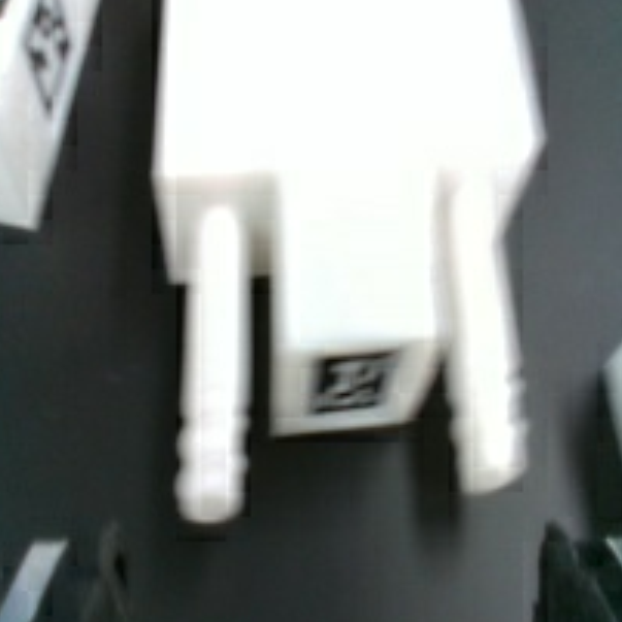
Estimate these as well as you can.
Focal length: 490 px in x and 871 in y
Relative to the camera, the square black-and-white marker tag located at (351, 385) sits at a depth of 12.7 cm.
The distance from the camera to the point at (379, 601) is 12.8 cm.
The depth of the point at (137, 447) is 13.5 cm.
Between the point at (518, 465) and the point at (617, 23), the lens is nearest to the point at (518, 465).
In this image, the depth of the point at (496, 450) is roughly 12.2 cm.
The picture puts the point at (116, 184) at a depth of 15.8 cm.
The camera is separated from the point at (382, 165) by 12.8 cm.
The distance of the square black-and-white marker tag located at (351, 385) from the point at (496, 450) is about 3.7 cm.
